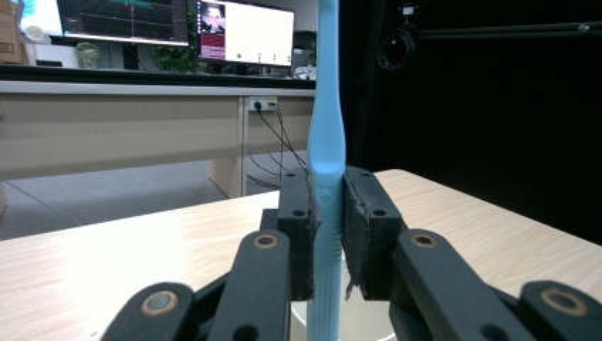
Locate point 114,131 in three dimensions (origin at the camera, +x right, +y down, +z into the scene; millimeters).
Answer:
(-748, -157, 1226)

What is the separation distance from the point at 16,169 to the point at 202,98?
2.354 feet

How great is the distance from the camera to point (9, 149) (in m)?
1.07

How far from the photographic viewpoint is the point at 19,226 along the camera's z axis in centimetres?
118.1

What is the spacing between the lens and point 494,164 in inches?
39.81

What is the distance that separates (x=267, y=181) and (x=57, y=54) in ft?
3.71

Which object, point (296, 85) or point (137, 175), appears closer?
point (296, 85)

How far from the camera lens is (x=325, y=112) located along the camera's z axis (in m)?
0.09

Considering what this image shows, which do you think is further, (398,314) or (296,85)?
(296,85)

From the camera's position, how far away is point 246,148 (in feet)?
5.11

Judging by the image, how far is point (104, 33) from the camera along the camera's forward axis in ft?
5.01

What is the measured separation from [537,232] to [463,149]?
66.2 centimetres

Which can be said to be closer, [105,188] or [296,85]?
[296,85]

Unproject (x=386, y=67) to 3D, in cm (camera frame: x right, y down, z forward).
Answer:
(35.1, -42.3, 126.1)

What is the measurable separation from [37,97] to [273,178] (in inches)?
43.74

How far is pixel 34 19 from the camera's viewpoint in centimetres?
138.0

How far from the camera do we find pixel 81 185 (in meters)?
1.57
